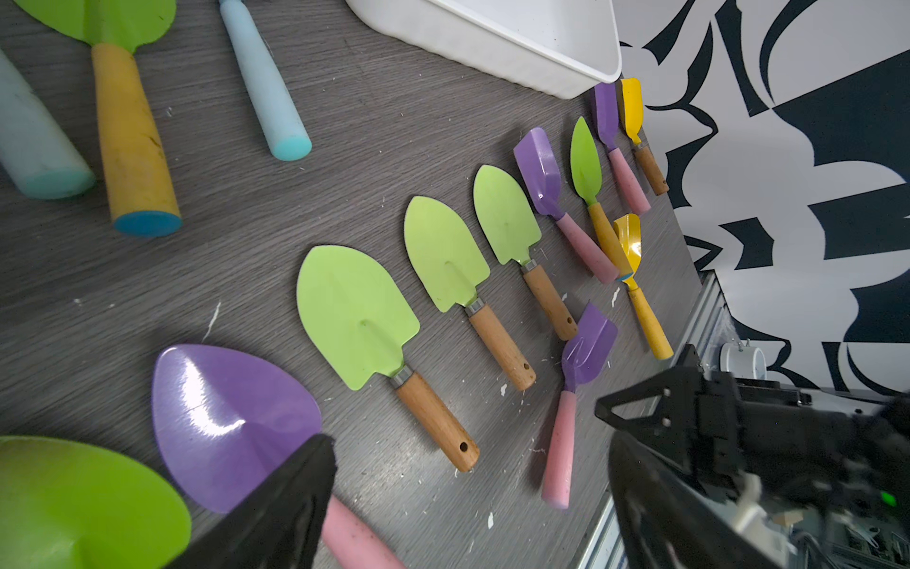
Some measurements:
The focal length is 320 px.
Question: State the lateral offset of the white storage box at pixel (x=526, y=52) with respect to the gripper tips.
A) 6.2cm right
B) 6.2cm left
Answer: A

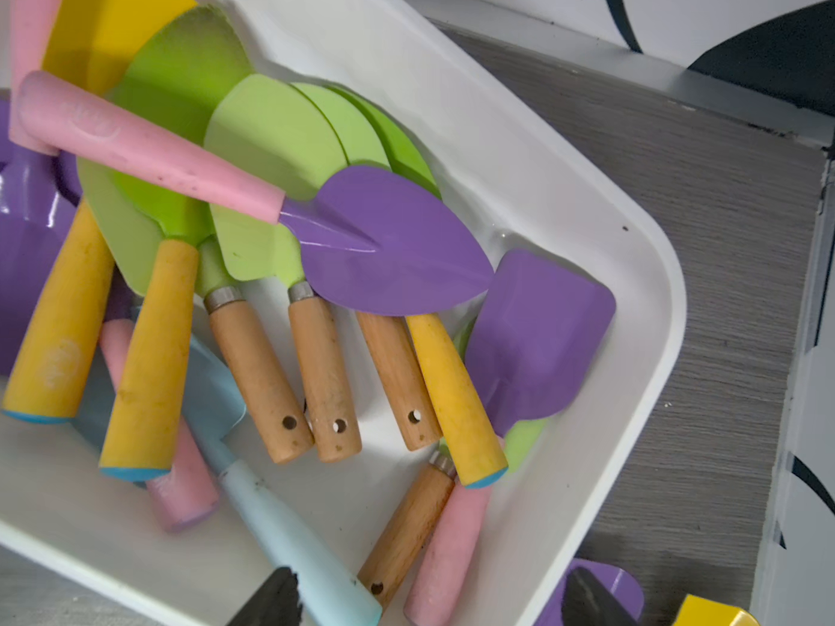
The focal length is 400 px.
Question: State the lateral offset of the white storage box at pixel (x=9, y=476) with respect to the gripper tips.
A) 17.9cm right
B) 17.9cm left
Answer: B

